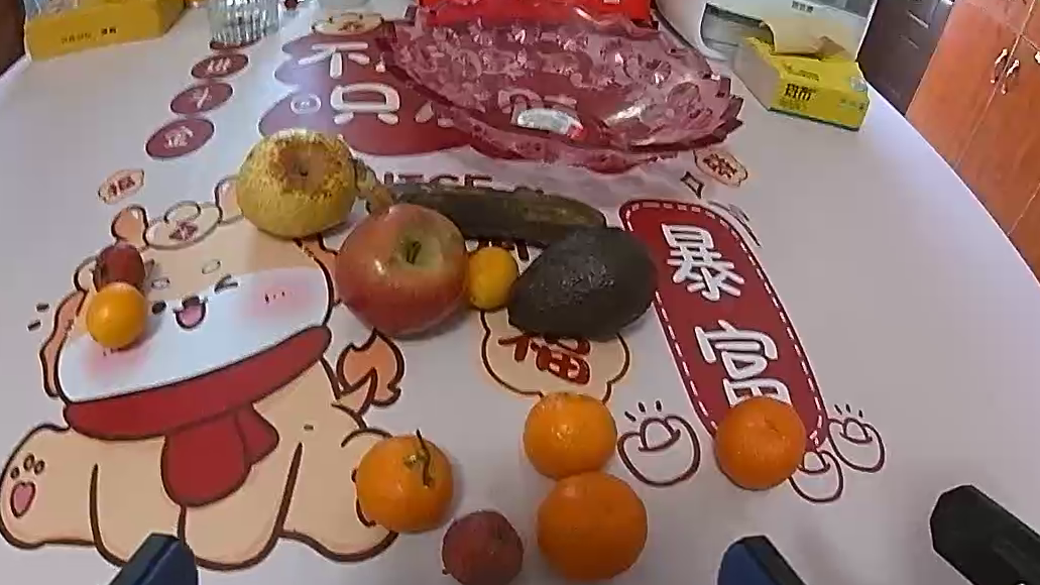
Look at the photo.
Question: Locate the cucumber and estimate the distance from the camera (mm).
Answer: (500, 211), 347 millimetres

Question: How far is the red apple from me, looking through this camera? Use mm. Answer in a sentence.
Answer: It's about 282 millimetres away.

